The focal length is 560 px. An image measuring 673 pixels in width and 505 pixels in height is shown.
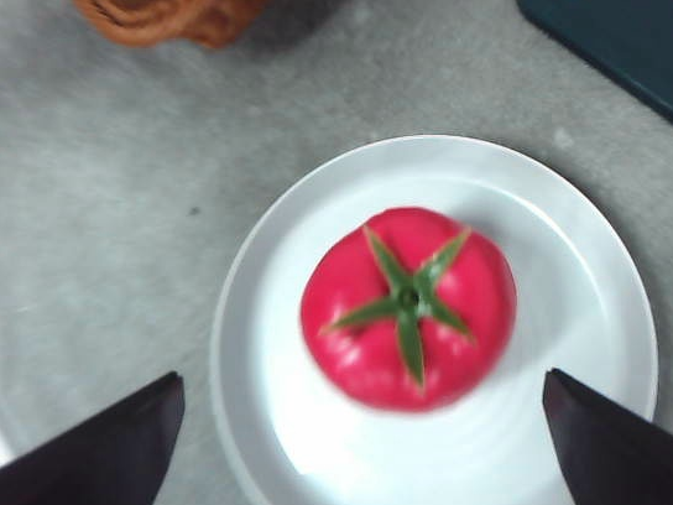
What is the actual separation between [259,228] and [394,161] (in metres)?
0.071

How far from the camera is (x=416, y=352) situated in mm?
183

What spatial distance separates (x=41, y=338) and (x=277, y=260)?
14.7 centimetres

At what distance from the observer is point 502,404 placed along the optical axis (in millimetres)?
229

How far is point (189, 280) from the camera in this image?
11.62 inches

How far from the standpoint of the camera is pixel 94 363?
302mm

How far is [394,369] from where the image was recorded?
0.189 m

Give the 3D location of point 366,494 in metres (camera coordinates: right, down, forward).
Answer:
(0.013, 0.104, 0.239)

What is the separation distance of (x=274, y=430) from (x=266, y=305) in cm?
5.8

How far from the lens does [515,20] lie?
266mm

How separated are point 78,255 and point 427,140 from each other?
205 millimetres

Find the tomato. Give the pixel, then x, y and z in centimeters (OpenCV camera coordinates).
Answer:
[408,307], at (2.5, 1.9, 19.0)

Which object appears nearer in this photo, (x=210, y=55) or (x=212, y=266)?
(x=212, y=266)

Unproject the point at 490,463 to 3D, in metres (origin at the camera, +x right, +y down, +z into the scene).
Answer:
(0.063, 0.086, 0.226)

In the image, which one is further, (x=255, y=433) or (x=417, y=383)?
(x=255, y=433)

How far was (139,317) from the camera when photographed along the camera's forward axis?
0.300 m

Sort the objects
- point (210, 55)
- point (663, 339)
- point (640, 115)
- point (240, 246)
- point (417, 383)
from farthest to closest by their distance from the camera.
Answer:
point (210, 55)
point (240, 246)
point (640, 115)
point (663, 339)
point (417, 383)

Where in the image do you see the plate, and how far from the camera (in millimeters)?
(575, 269), 229 millimeters

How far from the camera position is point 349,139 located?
28.2cm
